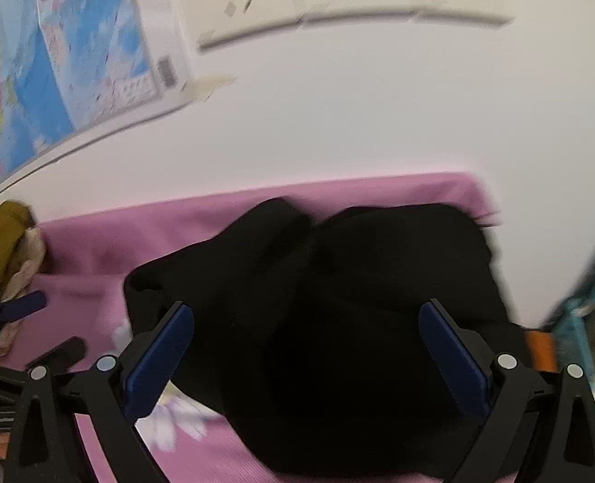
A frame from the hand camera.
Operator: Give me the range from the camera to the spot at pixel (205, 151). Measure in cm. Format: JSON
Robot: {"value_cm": 24.6}
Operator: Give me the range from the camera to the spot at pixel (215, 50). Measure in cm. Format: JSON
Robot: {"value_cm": 17.6}
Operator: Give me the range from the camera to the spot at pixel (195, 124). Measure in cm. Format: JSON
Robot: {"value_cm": 22.6}
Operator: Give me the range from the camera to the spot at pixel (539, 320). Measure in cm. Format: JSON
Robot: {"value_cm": 44.6}
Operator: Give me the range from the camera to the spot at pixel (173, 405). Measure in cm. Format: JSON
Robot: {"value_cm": 15.3}
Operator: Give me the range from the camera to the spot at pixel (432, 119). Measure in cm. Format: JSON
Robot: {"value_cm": 20.1}
